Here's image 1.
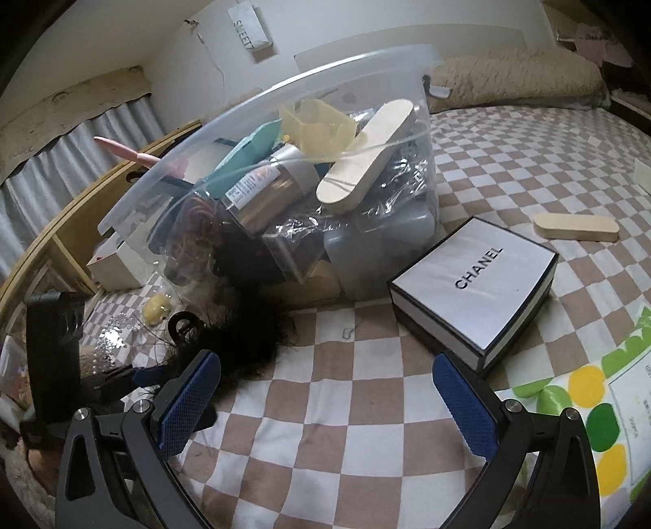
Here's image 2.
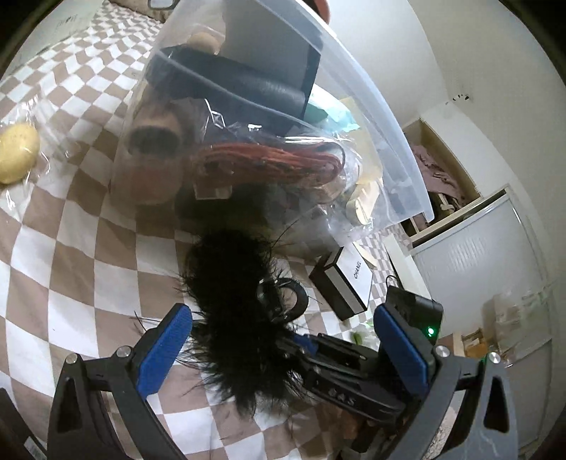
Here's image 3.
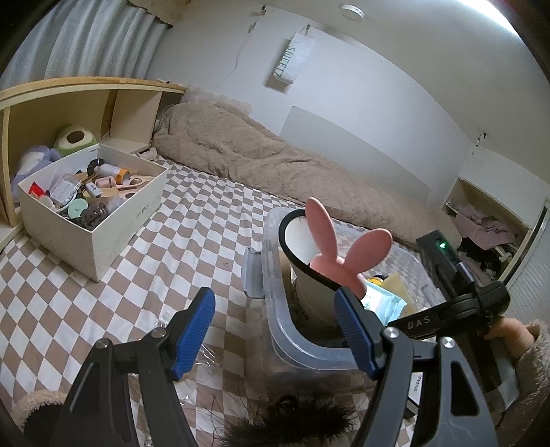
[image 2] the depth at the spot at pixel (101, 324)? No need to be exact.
I'd estimate 10cm.
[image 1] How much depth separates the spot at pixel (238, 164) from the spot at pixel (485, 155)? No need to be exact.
By about 17cm.
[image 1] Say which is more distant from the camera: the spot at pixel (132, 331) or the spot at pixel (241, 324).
That's the spot at pixel (132, 331).
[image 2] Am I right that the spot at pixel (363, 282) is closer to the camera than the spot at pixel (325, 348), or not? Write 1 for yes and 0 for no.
0
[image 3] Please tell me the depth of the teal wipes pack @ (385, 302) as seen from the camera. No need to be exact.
Roughly 28cm from the viewpoint.
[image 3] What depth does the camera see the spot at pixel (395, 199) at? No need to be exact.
102cm or so.
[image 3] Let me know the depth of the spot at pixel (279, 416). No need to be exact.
It's about 21cm away.
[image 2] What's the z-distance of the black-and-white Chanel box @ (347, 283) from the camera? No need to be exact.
About 29cm.
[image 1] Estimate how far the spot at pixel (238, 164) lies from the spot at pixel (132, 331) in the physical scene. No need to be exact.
Straight line: 38cm.
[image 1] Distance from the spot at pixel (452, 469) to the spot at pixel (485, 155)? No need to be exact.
The distance is about 49cm.
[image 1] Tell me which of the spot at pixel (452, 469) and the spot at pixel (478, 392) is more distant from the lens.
The more distant is the spot at pixel (452, 469).
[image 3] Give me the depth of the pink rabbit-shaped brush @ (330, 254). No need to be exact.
21cm, roughly.
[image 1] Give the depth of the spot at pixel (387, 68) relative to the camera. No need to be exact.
Somewhere near 9cm.
